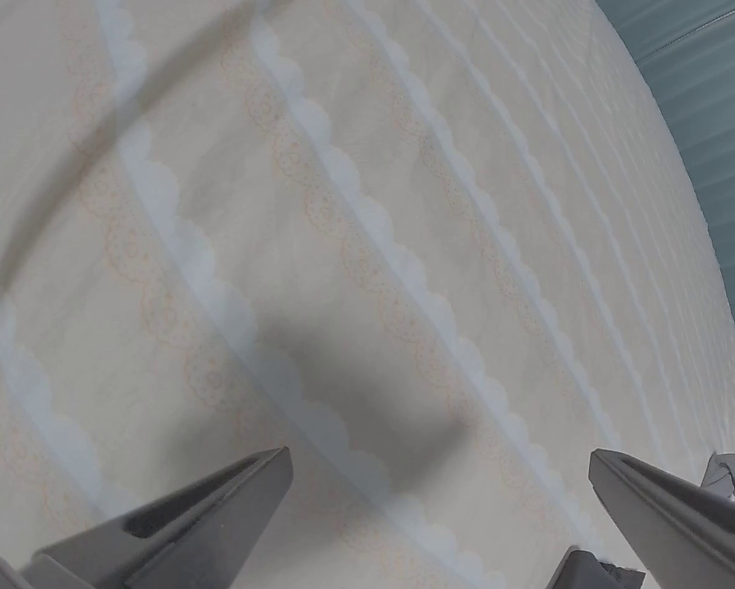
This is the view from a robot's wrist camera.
Is the surface at (x=325, y=175) farther from the camera than the surface at (x=308, y=566)?
Yes.
Which sits further from the lens, the surface at (x=216, y=252) or the surface at (x=153, y=414)?
The surface at (x=216, y=252).
From the surface at (x=325, y=175), how far is the surface at (x=161, y=267), in mm?
79 millimetres.
The surface at (x=161, y=267) closer than the surface at (x=491, y=350)?
Yes.
Report the depth value at the surface at (x=268, y=269). (in mm)
129 millimetres.
